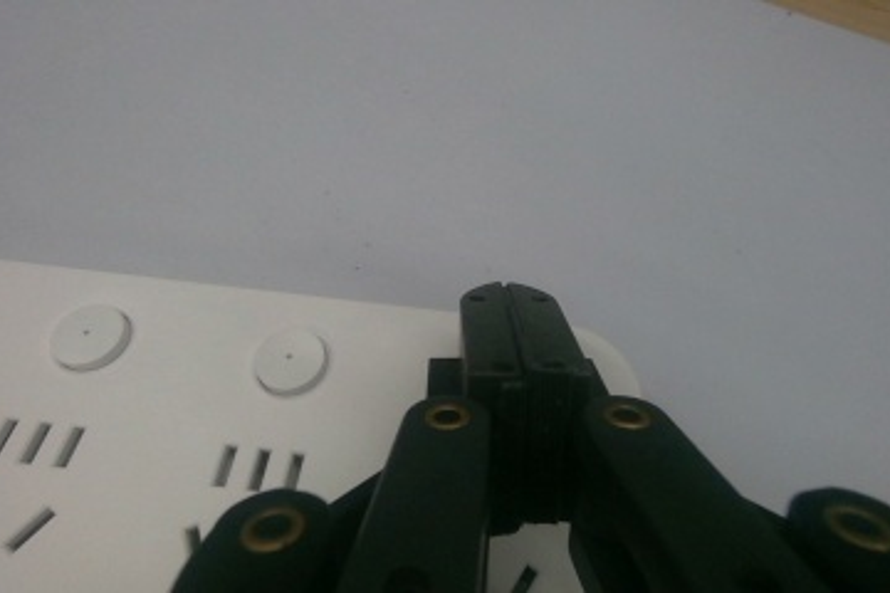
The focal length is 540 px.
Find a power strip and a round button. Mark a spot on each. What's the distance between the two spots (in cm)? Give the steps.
Power strip: at (137, 399), depth ≈ 10.3 cm
Round button: at (92, 329), depth ≈ 10.9 cm
Offset across the image ≈ 1.8 cm
Depth offset = 10.9 − 10.3 = 0.6 cm
Straight-line distance = √(offset across the image² + depth offset²) = √(1.8² + 0.6²) = 1.9 cm
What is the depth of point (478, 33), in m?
0.233
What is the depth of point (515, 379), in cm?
7.3
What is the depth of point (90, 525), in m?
0.090
